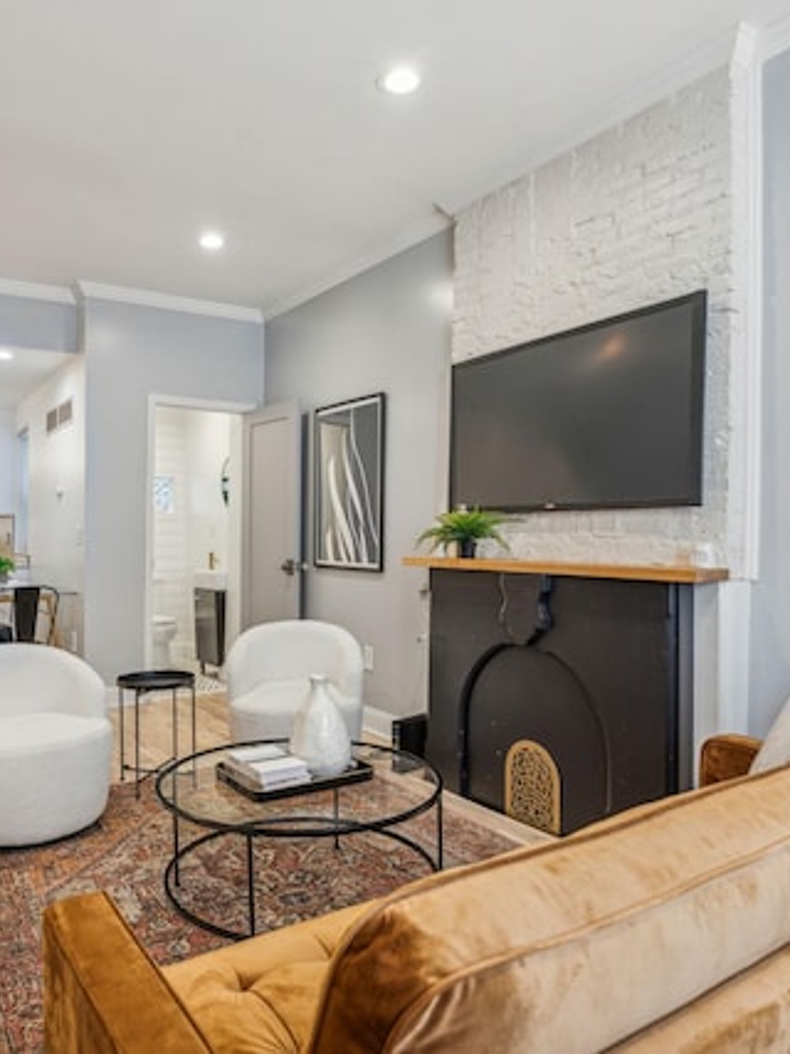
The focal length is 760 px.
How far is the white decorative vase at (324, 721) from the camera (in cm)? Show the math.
Opposite edges: (309, 677), (341, 774)
Actual size ~ 32.5 cm
Apparent size = sqrt((341 - 309)**2 + (774 - 677)**2) = 102 px
Depth = focal length * actual size / apparent size = 760 * 32.5 / 102 = 242.2 cm
